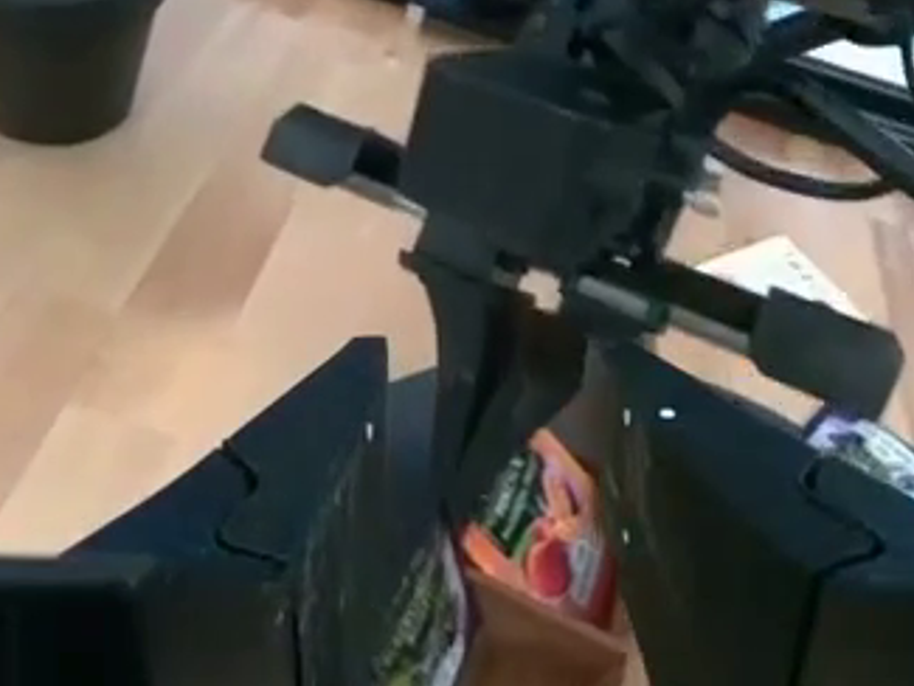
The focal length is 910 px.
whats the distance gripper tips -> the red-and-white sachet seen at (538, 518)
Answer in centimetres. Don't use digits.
Twenty-six centimetres.
